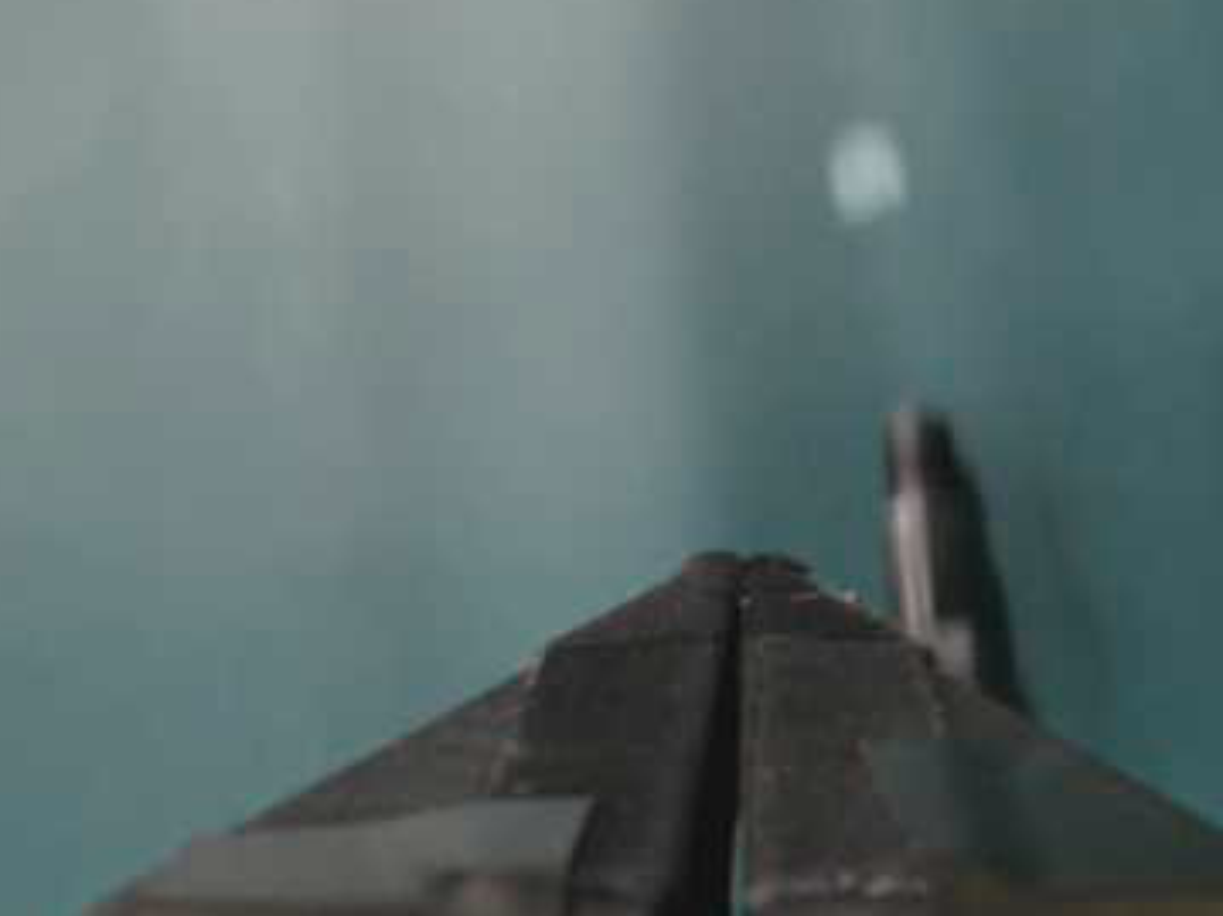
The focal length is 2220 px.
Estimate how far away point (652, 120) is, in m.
0.376
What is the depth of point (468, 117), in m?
0.381
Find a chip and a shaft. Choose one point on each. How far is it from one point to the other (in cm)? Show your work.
Chip: pixel (867, 168), depth: about 36.8 cm
Shaft: pixel (924, 532), depth: about 34.3 cm
Offset in the image plane: about 6.1 cm
Depth offset = 36.8 - 34.3 = 2.5 cm
Distance = sqrt(offset in the image plane^2 + depth offset^2) = sqrt(6.1^2 + 2.5^2) = 6.6 cm
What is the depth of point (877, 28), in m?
0.376
